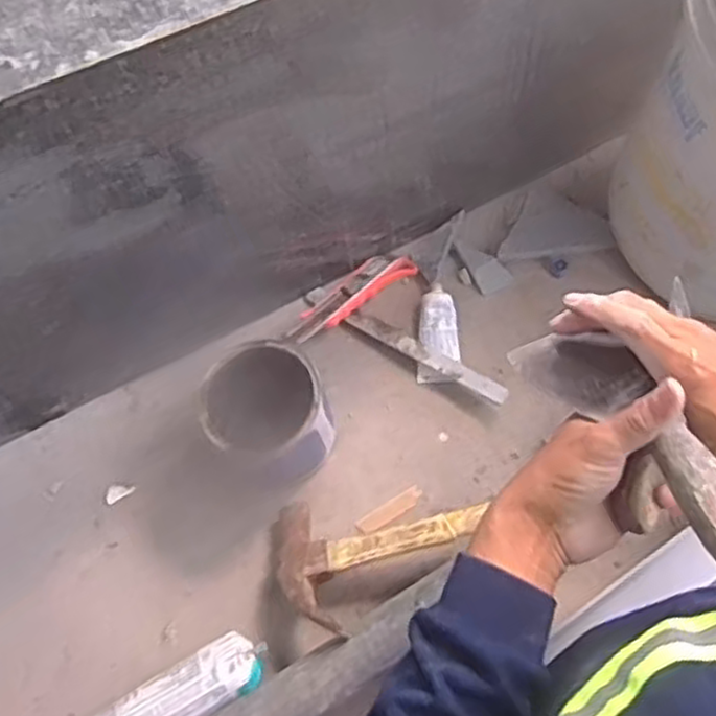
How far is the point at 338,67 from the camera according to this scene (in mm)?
539

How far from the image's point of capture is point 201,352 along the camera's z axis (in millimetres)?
825

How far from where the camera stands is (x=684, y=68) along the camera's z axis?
1.852ft

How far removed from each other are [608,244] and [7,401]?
60.1 centimetres

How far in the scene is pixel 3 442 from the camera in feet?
2.63

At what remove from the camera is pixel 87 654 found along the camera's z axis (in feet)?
2.48

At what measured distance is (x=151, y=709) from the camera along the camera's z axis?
69.0 centimetres

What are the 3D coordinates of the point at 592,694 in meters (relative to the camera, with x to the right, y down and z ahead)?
(0.115, 0.159, 0.383)

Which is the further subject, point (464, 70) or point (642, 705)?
point (464, 70)

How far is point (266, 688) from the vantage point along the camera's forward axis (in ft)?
2.23

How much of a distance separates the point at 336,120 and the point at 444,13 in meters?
0.12

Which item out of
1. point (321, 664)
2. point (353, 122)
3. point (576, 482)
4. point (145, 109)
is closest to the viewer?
point (576, 482)

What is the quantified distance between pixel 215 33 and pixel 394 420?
0.44 meters

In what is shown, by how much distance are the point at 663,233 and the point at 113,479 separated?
574 mm

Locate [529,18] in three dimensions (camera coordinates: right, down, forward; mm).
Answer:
(139, -275, 586)

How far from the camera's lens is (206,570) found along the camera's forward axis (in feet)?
2.53

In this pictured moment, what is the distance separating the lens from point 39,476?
0.80 metres

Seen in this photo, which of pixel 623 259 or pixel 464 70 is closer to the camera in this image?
pixel 464 70

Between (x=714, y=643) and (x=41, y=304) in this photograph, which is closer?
(x=714, y=643)

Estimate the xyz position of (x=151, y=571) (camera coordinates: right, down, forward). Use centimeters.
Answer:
(-18.3, 19.0, 77.3)

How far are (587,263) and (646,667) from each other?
529 mm

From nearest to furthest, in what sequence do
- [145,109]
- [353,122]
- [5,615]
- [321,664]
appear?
[145,109] < [353,122] < [321,664] < [5,615]

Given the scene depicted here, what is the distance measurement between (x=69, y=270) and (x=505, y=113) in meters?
0.40
